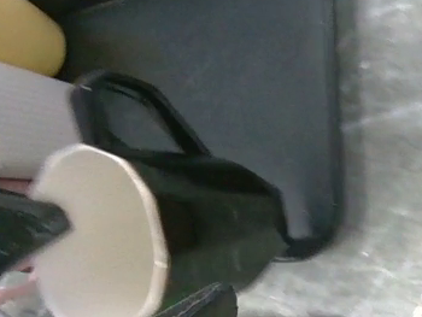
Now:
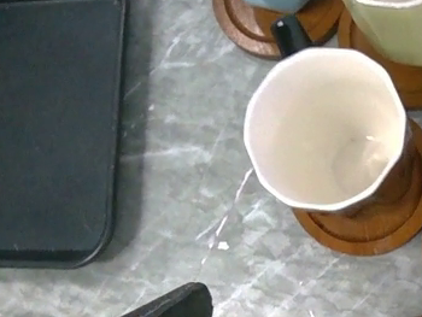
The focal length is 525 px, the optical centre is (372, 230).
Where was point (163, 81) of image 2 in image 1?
[376, 31]
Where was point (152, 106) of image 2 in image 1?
[365, 63]
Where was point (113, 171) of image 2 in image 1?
[332, 147]
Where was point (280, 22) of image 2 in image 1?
out of view
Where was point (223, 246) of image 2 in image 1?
out of view
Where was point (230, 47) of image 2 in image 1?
out of view
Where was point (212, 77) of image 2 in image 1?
out of view
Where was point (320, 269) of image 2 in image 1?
out of view
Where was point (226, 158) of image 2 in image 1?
out of view
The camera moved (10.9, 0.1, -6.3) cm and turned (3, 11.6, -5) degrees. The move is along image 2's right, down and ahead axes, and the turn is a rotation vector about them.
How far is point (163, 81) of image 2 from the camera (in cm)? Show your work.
Same point in image 1: (376, 31)
Lens distortion: small
Corrected for the turn = (376, 31) rotated by (-3, -11.6, 5) degrees = (286, 56)
Disparity in x = 286 - 163 = 123 px
Pixels from centre = 286 - 372 = -86 px
Depth = (focal length × move right - pixels from centre × move ahead) / disparity = (525 × 10.9 - (-86) × (-6.3)) / 123 = (5722.5 - 541.8) / 123 = 5180.7 / 123 = 42.1 cm
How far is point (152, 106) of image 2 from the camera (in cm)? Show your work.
Same point in image 1: (365, 63)
Lens distortion: small
Corrected for the turn = (365, 63) rotated by (-3, -11.6, 5) degrees = (272, 85)
Disparity in x = 272 - 152 = 120 px
Pixels from centre = 272 - 372 = -100 px
Depth = (focal length × move right - pixels from centre × move ahead) / disparity = (525 × 10.9 - (-100) × (-6.3)) / 120 = (5722.5 - 630) / 120 = 5092.5 / 120 = 42.4 cm
